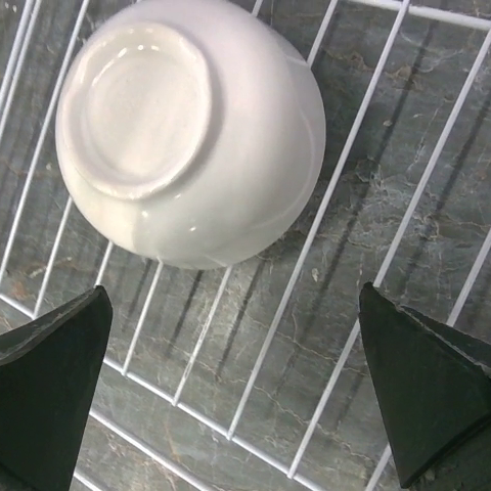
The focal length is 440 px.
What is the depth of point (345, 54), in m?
0.200
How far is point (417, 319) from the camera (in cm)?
10.9
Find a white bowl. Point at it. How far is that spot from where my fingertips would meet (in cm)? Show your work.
Where the fingertips would meet: at (233, 297), depth: about 15.0 cm
White bowl: at (190, 113), depth: about 14.1 cm
Forward = object depth - fingertip depth = 14.1 - 15.0 = -0.9 cm
Right of the fingertips: about -1.4 cm
Down from the fingertips: about -6.0 cm
Total distance = sqrt(forward^2 + right^2 + down^2) = sqrt((-0.9)^2 + (-1.4)^2 + (-6.0)^2) = 6.2 cm
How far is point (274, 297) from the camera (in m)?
0.211
